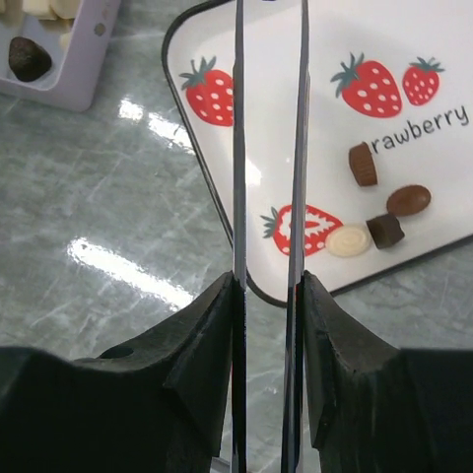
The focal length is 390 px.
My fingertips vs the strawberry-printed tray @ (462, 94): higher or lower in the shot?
lower

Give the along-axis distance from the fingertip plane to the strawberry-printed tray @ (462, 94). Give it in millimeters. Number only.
229

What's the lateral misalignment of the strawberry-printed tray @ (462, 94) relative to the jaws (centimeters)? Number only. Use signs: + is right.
16

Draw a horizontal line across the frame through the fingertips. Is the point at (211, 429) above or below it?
below

